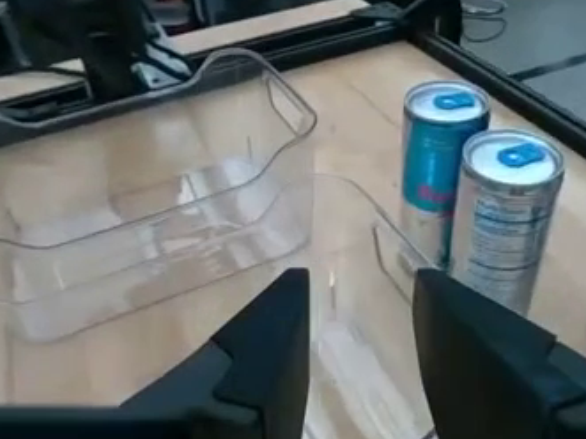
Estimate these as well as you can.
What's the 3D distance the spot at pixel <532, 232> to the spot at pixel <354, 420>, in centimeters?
14.7 centimeters.
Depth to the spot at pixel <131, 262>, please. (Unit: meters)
0.392 meters.
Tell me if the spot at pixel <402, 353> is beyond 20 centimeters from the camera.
Yes.
